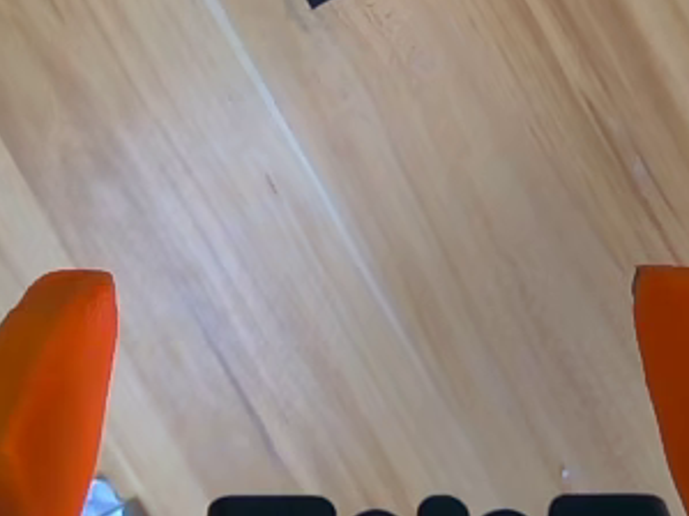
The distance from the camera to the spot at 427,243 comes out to 320 mm.
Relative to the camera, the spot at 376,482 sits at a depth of 325 mm.
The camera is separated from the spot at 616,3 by 313 mm.
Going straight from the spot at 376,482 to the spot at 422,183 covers 108 mm.
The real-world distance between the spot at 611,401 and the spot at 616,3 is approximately 140 mm.
